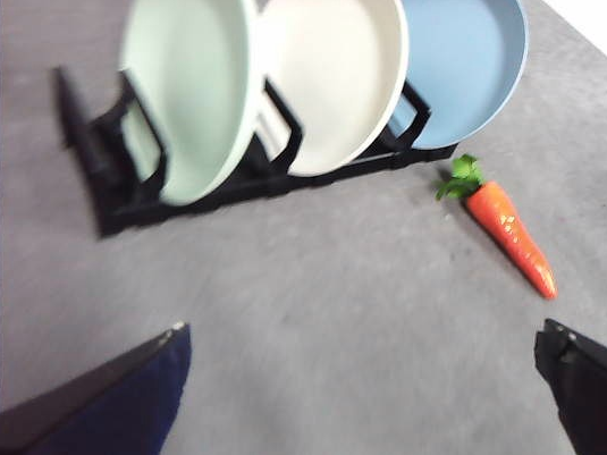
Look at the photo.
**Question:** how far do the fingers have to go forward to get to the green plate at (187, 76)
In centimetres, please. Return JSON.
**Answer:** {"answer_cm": 35.4}

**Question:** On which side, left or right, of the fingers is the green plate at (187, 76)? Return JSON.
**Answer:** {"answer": "left"}

